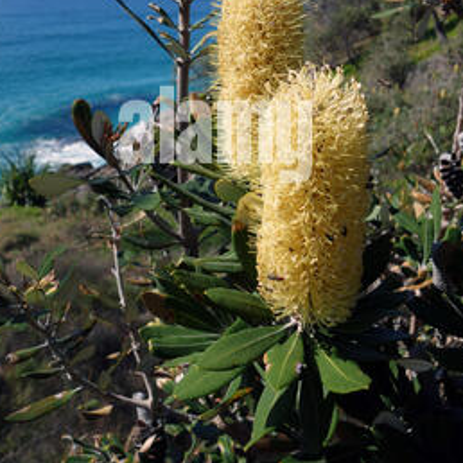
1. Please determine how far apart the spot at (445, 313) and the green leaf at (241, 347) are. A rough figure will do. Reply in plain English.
I'd say 15 cm.
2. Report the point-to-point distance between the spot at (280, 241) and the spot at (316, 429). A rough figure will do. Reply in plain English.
My estimate is 10 cm.
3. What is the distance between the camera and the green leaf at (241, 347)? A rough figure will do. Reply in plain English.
Estimated at 32 cm.
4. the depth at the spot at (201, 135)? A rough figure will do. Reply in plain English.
Roughly 42 cm.
